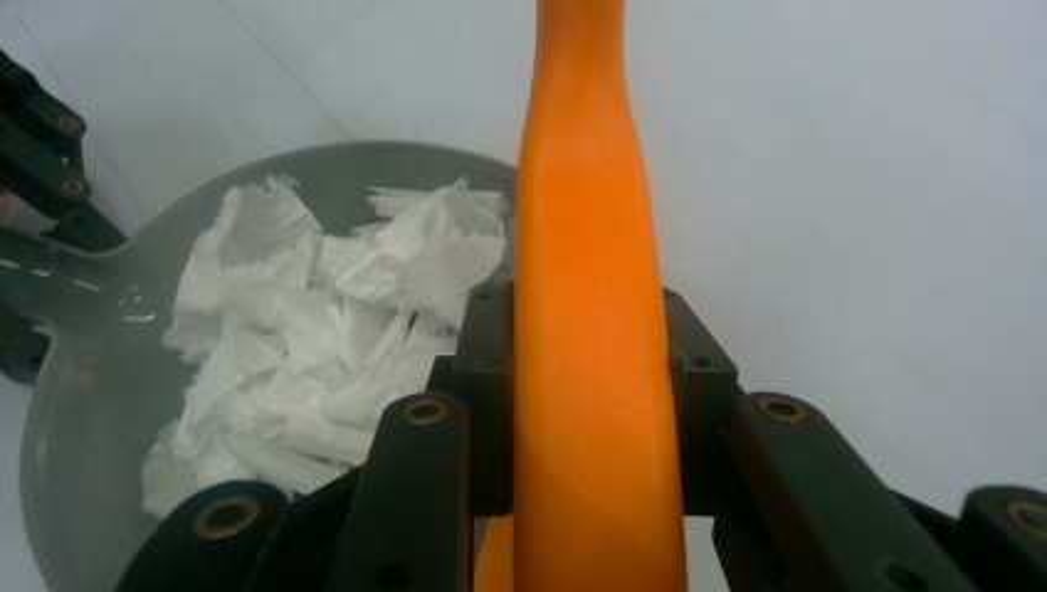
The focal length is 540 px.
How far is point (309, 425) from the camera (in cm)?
15.4
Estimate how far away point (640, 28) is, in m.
0.263
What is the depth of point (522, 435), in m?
0.077
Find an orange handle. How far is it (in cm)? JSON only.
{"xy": [598, 511], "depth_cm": 7.1}
